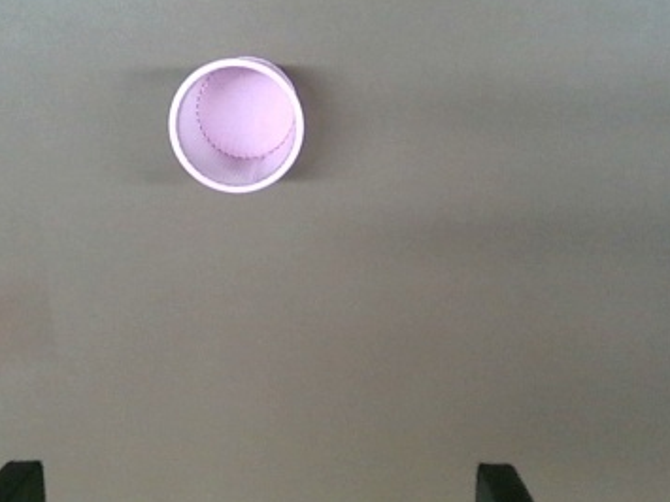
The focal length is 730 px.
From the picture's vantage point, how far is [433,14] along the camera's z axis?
561mm

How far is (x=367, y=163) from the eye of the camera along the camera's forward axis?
1.948 feet

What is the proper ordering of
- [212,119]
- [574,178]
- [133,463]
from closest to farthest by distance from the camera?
[212,119] → [574,178] → [133,463]

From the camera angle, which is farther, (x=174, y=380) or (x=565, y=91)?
(x=174, y=380)

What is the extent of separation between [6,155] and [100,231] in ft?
0.31

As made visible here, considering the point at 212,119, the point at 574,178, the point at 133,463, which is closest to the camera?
the point at 212,119

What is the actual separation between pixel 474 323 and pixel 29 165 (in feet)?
1.30

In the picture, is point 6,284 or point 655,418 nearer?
point 6,284

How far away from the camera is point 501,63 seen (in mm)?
575

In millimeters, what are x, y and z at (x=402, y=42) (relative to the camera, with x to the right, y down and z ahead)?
(52, -162, 566)

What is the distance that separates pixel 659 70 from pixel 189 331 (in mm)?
440

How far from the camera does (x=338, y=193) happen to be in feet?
1.97

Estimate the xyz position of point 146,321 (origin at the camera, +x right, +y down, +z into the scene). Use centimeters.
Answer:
(-16.3, 6.1, 62.6)

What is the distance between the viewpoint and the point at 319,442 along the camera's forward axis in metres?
0.67

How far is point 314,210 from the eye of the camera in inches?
23.75

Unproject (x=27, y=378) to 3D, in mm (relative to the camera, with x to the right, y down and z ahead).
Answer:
(-272, 112, 636)

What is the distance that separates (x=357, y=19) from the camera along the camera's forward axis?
1.834ft

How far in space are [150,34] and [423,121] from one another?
0.23 metres

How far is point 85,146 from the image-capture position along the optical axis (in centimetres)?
57.7

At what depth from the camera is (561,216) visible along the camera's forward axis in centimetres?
61.7

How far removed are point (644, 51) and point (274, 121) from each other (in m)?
0.30

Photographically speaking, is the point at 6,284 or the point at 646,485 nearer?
the point at 6,284

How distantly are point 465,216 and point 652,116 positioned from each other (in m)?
0.17
